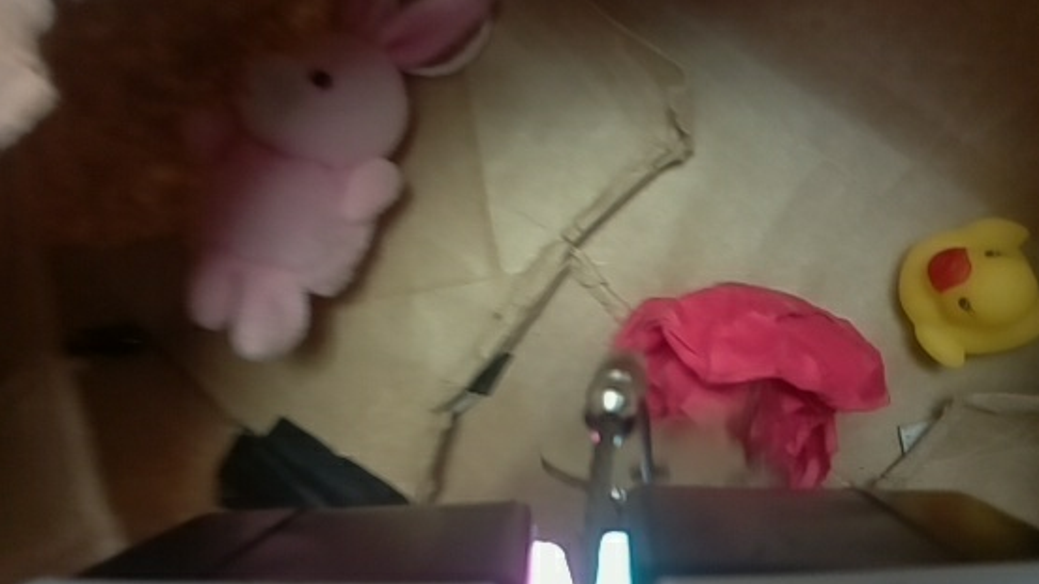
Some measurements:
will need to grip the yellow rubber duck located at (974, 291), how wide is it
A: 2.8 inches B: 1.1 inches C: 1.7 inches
B
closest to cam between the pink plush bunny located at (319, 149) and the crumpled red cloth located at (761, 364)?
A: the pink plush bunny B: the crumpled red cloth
B
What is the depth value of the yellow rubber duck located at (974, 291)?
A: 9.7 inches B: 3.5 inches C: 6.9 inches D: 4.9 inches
D
